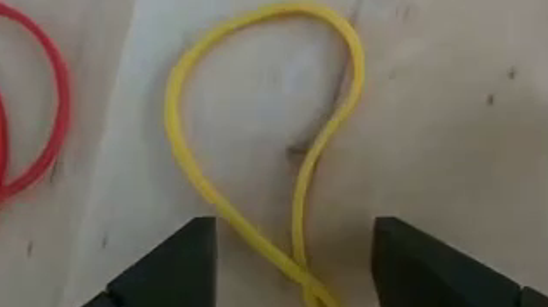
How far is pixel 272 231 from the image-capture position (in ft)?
0.336

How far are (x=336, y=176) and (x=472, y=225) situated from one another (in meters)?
0.025

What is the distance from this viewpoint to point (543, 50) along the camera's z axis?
3.95 inches

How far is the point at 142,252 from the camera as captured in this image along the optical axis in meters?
0.104

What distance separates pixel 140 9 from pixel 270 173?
4.0 centimetres

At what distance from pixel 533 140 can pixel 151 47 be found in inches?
2.80

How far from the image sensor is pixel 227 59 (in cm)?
10.4

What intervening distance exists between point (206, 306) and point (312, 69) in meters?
0.046

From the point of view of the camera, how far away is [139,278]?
0.075 metres

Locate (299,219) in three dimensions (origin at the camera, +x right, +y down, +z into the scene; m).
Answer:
(0.005, 0.012, 0.101)

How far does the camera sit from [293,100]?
10.3 cm

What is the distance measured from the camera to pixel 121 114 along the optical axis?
0.105m

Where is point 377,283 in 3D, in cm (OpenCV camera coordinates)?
(1.9, 2.4, 10.2)

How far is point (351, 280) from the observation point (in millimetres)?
101
